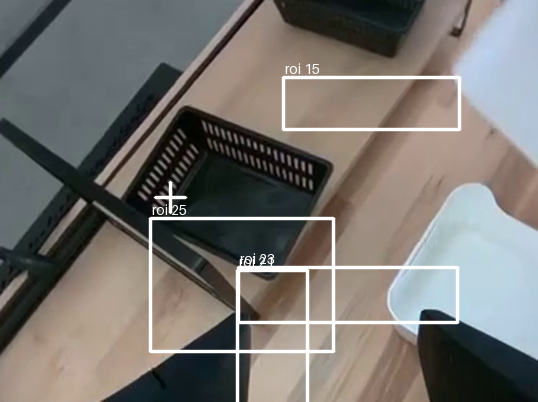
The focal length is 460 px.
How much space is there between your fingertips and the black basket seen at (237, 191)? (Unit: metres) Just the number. 0.363
